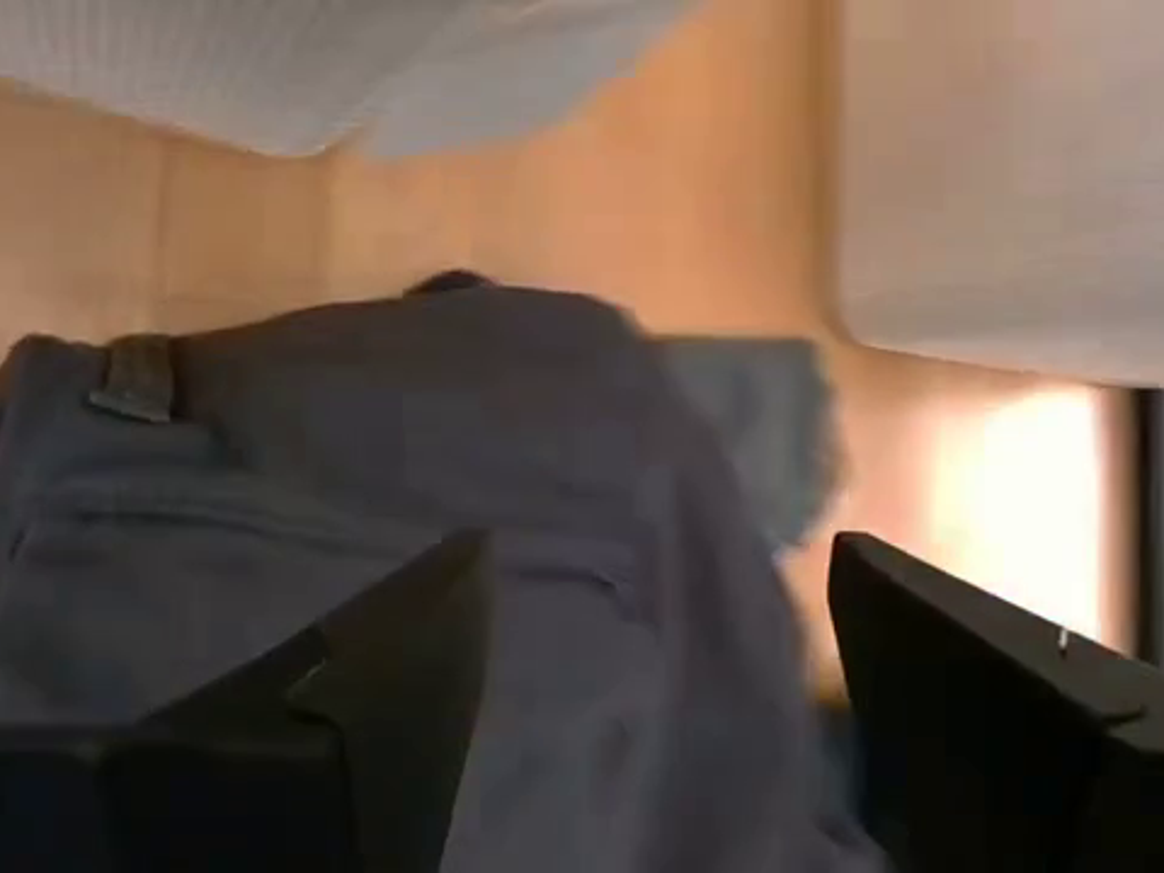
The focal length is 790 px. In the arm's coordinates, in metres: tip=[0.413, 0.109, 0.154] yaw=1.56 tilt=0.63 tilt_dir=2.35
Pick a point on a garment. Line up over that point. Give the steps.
Garment: pixel (168, 493)
Where the gripper would land: (400, 528)
Error right in the image: about -0.065 m
Error up in the image: about 0.011 m
Image right, in the arm's axes = (cos(yaw), sin(yaw)) = (cos(1.56), sin(1.56)) = (0.011, 1.000)
Image up, in the arm's axes = (-sin(yaw), cos(yaw)) = (-1.000, 0.011)
Move = error right * image right + error up * image up = -0.065 * (0.011, 1.000) + 0.011 * (-1.000, 0.011) = (-0.012, -0.065) m
Target = tip + move = (0.413, 0.109) + (-0.012, -0.065) = (0.401, 0.044) m
Distance to move = sqrt((-0.012)^2 + (-0.065)^2) = 0.066 m
Lined up already (within 0.02 m)? 0.066 >= 0.02, so no
